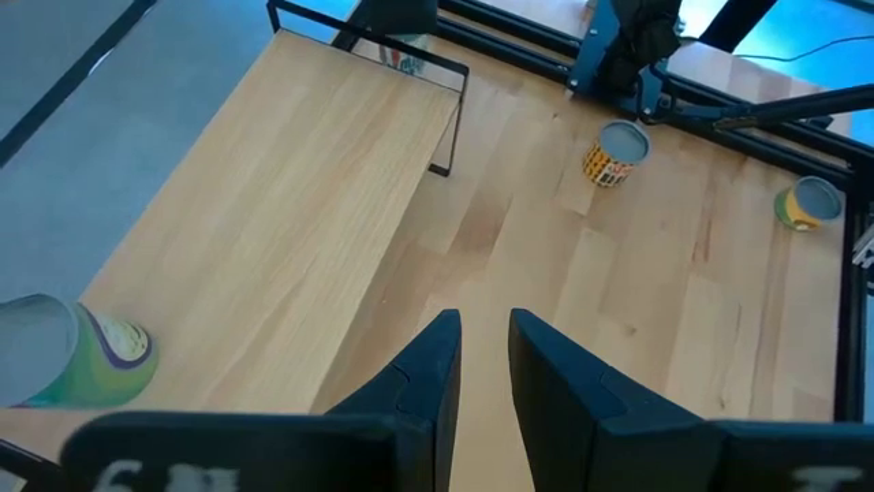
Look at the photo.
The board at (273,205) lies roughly 30.4 cm from the fingertips.
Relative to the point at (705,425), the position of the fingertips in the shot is higher.
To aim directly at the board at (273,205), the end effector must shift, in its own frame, down.
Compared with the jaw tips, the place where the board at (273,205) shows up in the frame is higher.
